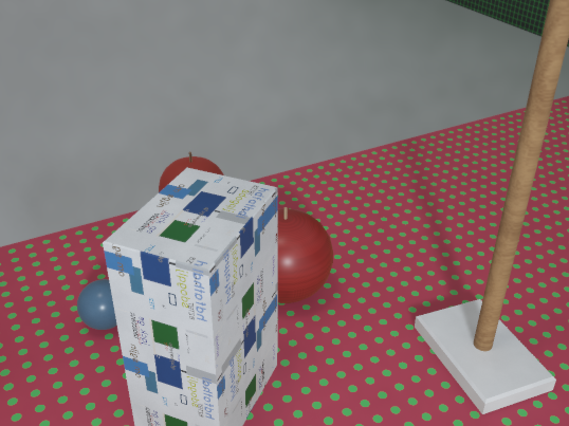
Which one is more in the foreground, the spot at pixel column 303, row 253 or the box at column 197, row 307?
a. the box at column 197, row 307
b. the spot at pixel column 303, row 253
a
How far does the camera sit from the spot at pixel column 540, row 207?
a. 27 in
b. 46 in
a
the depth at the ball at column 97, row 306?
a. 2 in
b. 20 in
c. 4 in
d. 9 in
b
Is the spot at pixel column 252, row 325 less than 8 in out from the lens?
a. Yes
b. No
b
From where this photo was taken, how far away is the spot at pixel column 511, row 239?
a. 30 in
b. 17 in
b
